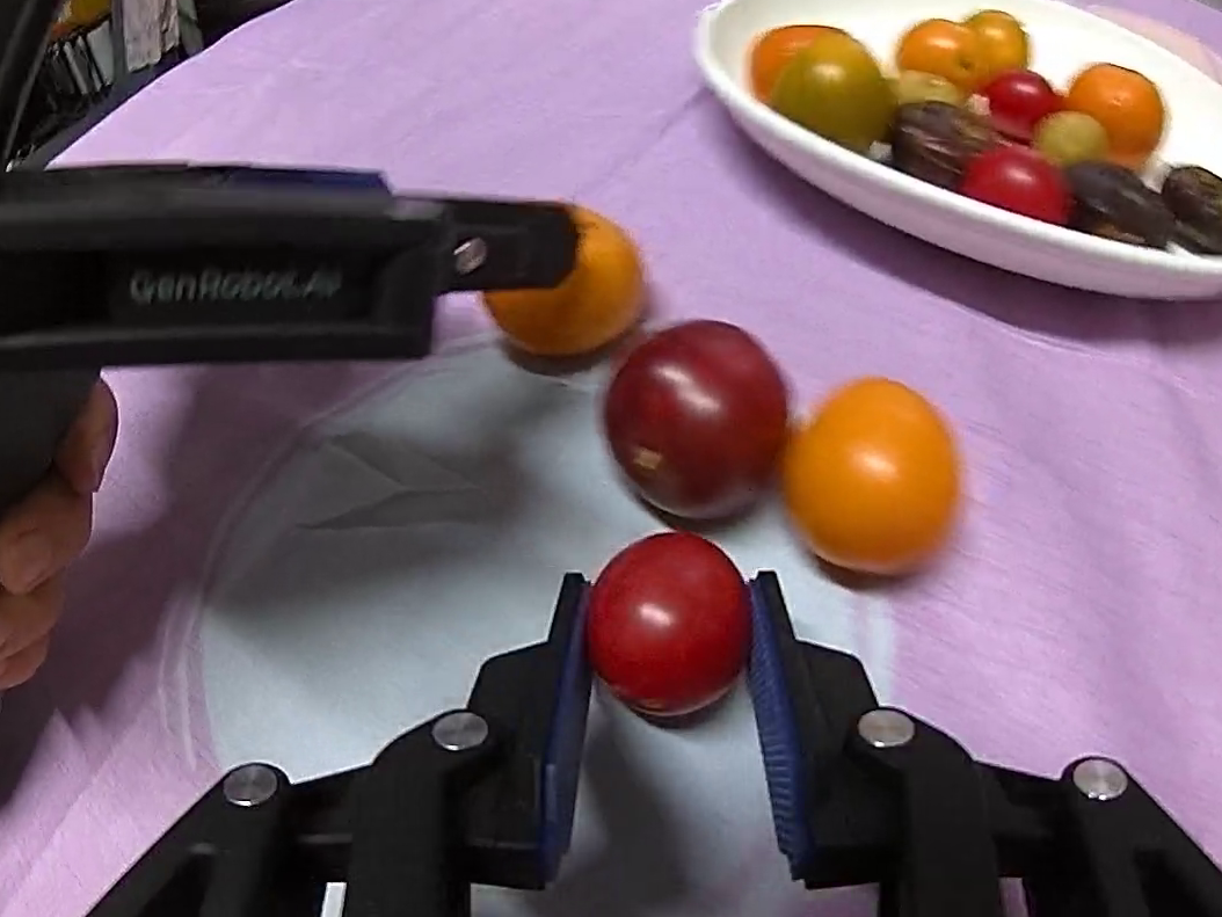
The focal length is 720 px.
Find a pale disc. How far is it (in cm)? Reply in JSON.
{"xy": [314, 587], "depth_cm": 14.0}
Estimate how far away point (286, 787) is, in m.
0.064
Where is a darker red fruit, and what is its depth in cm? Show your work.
Pixel: (697, 417)
Edge pixels: (606, 394), (787, 444)
Size in pixels = √((787 − 606)² + (444 − 394)²) = 188 px
Real size ≈ 3.7 cm
Depth = focal length × real size ÷ size in pixels = 720 × 3.7 ÷ 188 = 14.2 cm
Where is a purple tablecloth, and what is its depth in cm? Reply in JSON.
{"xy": [1207, 587], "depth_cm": 12.7}
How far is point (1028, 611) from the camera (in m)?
0.130
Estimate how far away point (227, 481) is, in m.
0.160
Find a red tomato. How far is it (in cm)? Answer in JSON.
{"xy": [668, 635], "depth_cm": 10.3}
